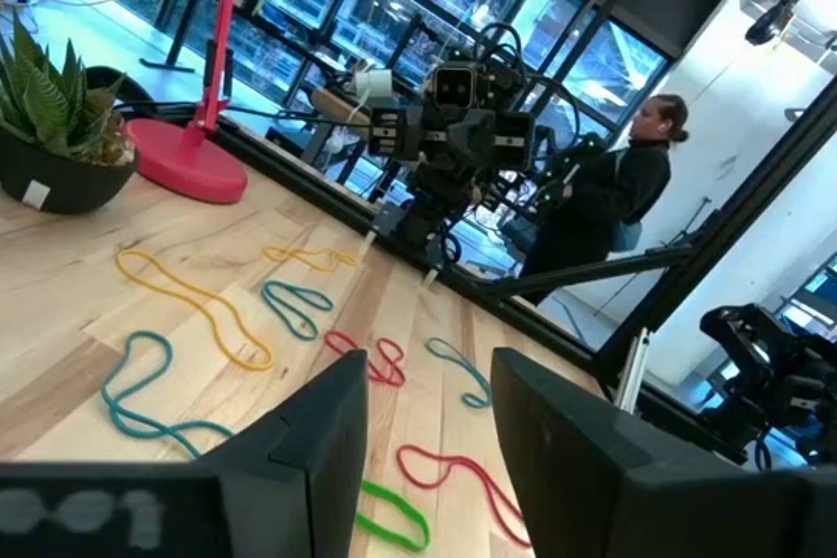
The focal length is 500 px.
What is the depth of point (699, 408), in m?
0.854
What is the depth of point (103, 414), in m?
0.268
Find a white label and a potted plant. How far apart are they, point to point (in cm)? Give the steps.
White label: pixel (36, 194), depth: about 37.1 cm
Potted plant: pixel (61, 149), depth: about 35.0 cm
Difference across the image: about 4.2 cm
Depth difference = 37.1 - 35.0 = 2.1 cm
Total distance = sqrt(difference across the image^2 + depth difference^2) = sqrt(4.2^2 + 2.1^2) = 4.7 cm
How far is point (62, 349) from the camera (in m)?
0.289
